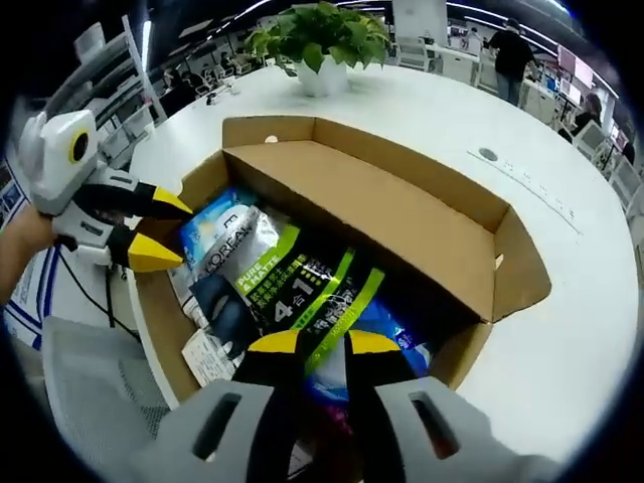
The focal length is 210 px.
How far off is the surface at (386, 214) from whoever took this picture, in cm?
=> approx. 14.6 centimetres
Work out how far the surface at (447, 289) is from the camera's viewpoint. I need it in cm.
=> approx. 9.2 centimetres
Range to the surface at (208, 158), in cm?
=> approx. 21.0 centimetres
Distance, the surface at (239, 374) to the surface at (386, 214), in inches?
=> approx. 5.2 inches
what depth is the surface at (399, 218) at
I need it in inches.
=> approx. 5.8 inches
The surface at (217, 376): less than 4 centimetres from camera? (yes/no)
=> no
